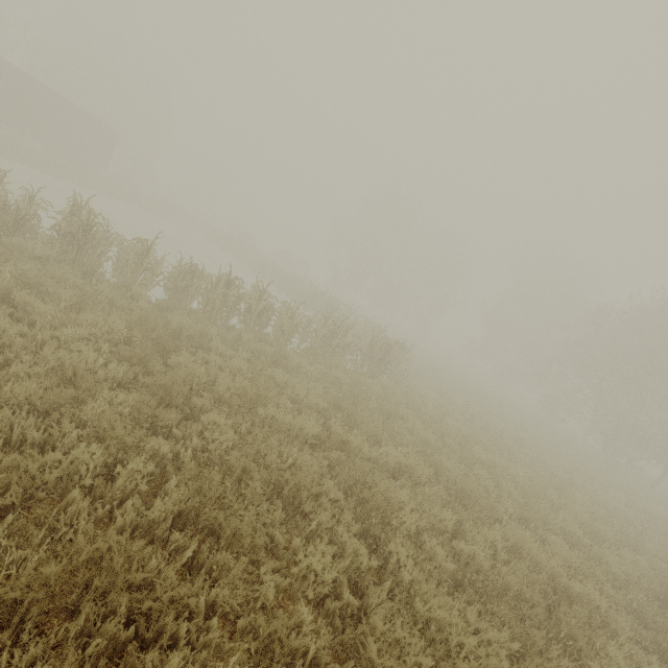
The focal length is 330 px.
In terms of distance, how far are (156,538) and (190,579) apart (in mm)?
512

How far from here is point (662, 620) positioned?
19.1ft

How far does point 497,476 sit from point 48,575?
352 inches

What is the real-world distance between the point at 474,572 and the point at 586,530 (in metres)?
4.51

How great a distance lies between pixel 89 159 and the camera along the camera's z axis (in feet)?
97.1

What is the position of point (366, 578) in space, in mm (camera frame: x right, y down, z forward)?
(376, 2801, 3822)

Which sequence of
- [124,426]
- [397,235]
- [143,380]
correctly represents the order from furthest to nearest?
1. [397,235]
2. [143,380]
3. [124,426]

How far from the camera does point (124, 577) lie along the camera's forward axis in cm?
263

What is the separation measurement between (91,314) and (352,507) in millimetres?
5924

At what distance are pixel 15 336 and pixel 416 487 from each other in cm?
679

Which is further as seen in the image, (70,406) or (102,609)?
(70,406)

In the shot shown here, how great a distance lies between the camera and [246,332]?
10570mm

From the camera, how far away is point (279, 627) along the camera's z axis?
119 inches

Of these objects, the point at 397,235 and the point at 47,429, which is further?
the point at 397,235

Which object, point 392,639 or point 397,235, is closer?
point 392,639

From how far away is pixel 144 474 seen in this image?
370cm

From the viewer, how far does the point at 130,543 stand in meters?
3.03

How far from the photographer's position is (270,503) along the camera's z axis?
411 cm

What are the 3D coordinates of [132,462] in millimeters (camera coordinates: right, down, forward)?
(-2355, 1503, 3895)

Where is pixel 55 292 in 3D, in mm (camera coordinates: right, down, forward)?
(-5303, -786, 6367)

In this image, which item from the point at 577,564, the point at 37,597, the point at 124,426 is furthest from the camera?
the point at 577,564
